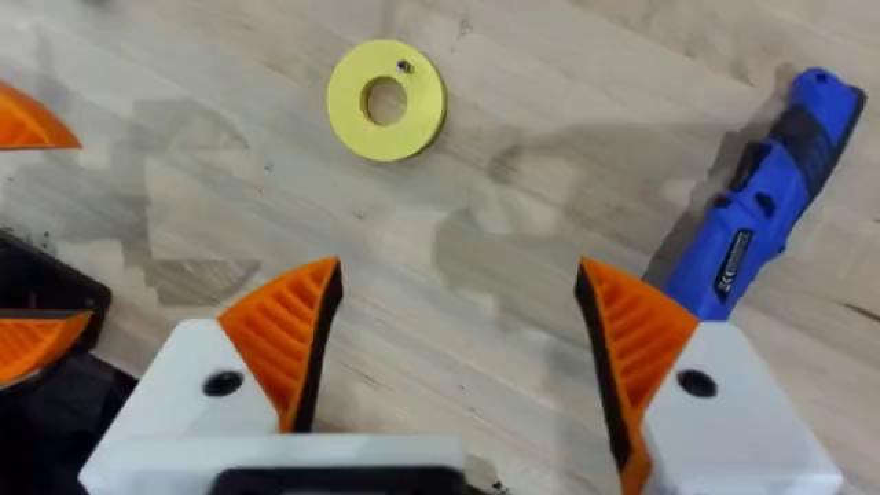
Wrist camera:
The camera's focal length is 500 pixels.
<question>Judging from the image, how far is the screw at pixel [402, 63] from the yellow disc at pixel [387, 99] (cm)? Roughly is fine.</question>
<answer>3</answer>
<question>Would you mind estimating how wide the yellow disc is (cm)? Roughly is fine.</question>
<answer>9</answer>
